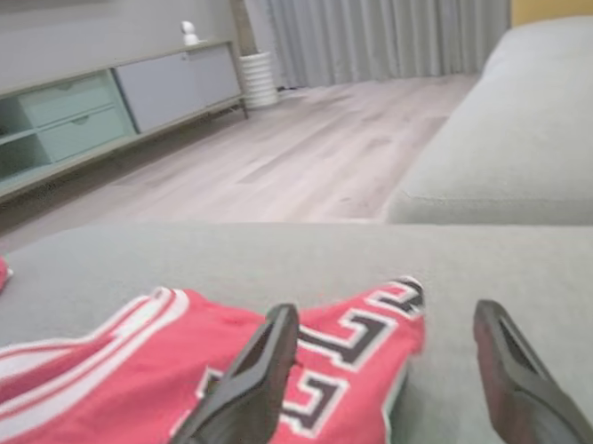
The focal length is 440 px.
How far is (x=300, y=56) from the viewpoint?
13.127 feet

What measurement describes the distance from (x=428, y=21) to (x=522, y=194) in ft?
10.959

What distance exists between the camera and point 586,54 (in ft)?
3.345

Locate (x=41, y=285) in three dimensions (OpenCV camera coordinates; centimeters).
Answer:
(-23.3, 6.1, 44.4)

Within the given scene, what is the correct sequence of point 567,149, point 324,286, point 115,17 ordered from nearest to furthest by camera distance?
point 324,286
point 567,149
point 115,17

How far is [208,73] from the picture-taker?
2893 mm

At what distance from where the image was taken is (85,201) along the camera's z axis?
2.163 m

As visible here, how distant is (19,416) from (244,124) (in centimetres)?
297.3

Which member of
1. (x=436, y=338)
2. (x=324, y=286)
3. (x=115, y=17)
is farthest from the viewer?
(x=115, y=17)

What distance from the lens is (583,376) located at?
177 mm

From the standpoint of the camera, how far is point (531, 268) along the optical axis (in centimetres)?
27.1

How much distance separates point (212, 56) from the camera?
2.921 metres

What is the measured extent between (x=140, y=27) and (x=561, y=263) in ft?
10.037

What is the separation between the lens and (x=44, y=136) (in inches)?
82.06

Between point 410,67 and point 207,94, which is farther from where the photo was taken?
point 410,67

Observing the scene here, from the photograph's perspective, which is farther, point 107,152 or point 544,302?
point 107,152

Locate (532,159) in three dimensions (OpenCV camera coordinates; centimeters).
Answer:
(29.5, -8.2, 52.1)

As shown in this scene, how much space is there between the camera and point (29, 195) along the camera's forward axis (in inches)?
96.75

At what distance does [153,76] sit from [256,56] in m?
1.020

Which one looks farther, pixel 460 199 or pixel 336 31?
pixel 336 31

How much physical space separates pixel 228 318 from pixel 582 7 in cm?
272.6

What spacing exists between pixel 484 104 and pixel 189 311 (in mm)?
738

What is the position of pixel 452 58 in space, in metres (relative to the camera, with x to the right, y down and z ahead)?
(1.202, -1.271, 3.407)
